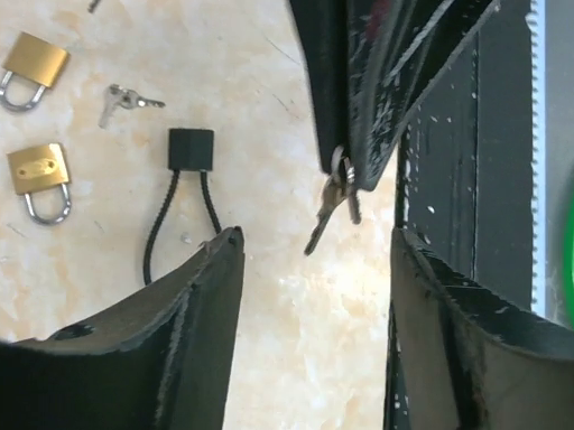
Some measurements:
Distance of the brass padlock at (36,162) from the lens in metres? 0.348 m
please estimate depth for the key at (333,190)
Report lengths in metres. 0.160 m
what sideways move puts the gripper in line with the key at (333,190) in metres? right by 0.006 m
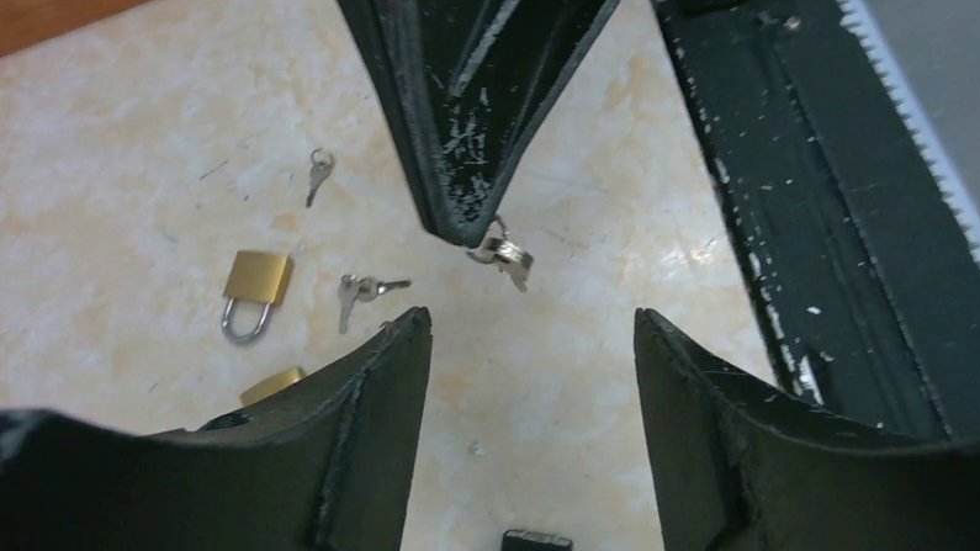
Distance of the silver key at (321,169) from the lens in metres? 0.366 m
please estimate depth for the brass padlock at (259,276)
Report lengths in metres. 0.329 m
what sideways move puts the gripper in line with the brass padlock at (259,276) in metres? left by 0.169 m
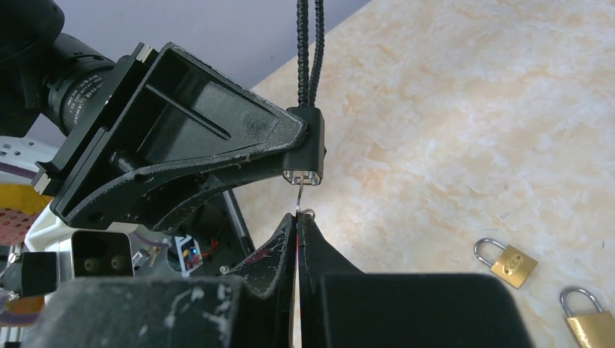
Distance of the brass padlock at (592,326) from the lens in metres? 0.293 m
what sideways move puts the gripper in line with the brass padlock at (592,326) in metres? right by 0.273 m
